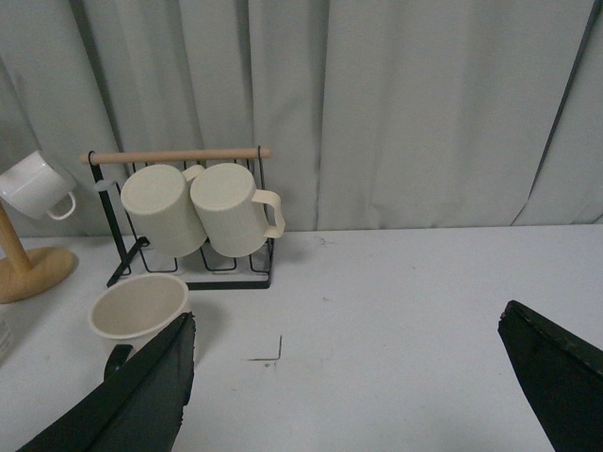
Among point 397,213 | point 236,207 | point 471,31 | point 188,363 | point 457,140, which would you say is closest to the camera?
point 188,363

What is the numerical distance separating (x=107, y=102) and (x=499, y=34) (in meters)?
0.522

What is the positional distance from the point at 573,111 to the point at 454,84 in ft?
0.557

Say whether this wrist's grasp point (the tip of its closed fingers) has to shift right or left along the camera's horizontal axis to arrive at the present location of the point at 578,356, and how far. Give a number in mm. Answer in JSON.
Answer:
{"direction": "right", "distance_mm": 46}

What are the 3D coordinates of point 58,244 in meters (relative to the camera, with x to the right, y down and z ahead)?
(-0.410, 0.023, 0.628)

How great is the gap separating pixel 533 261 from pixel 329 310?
323 millimetres

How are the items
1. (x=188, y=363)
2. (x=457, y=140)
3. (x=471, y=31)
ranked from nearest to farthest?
(x=188, y=363)
(x=471, y=31)
(x=457, y=140)

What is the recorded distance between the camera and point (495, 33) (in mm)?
451

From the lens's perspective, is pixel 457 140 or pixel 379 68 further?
pixel 457 140

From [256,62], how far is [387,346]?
372mm

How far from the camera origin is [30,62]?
47.6cm

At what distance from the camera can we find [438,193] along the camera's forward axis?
1.923 feet

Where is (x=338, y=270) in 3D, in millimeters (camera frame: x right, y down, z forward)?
(54, 58, 547)

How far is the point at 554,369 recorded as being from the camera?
0.078 m

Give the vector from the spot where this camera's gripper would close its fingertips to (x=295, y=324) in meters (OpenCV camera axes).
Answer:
(-0.016, 0.092, 0.357)

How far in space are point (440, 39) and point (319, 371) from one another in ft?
1.367

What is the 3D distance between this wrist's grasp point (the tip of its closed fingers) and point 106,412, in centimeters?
5.5

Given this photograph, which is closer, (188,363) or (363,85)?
(188,363)

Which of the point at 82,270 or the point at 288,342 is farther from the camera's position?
the point at 82,270

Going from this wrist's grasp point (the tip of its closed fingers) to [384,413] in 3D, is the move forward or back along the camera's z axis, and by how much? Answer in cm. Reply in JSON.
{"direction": "forward", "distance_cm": 25.5}

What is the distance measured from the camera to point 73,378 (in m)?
0.399

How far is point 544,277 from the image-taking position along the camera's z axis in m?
0.521

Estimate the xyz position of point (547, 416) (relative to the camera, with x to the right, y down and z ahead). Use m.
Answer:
(0.054, 0.041, 0.082)

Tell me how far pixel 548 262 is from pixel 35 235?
2.744ft

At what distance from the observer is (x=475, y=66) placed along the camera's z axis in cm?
47.3

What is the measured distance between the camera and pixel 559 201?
594mm

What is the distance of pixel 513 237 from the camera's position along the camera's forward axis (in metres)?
0.607
